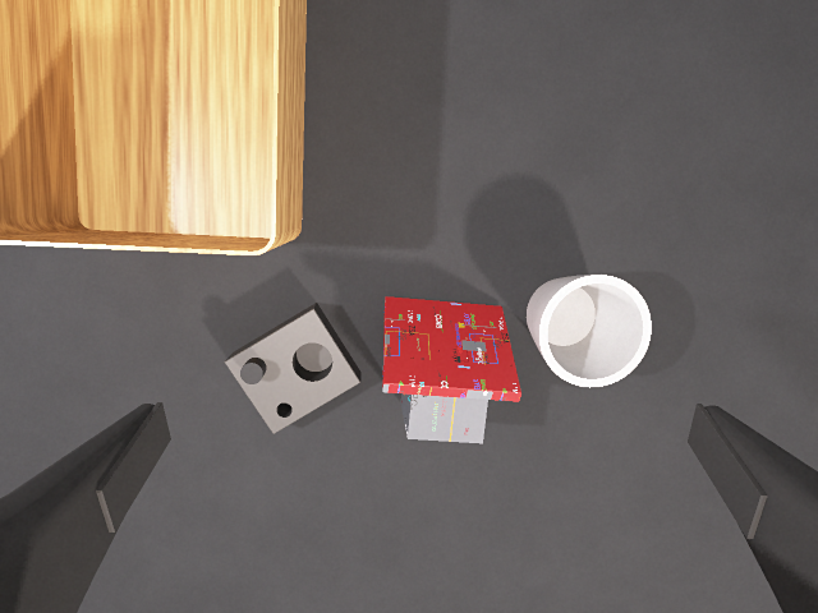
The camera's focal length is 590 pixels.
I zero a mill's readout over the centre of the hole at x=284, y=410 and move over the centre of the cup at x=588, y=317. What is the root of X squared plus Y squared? About 7.8 inches.
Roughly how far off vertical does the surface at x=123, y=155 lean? About 90 degrees.
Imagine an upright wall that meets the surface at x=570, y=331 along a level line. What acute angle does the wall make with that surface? About 90 degrees.
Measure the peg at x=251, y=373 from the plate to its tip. About 0.5 inches.
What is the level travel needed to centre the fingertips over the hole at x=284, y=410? About 4.3 inches.
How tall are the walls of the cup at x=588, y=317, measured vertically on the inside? About 2.2 inches.
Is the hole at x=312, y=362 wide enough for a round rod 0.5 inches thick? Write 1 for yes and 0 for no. 1
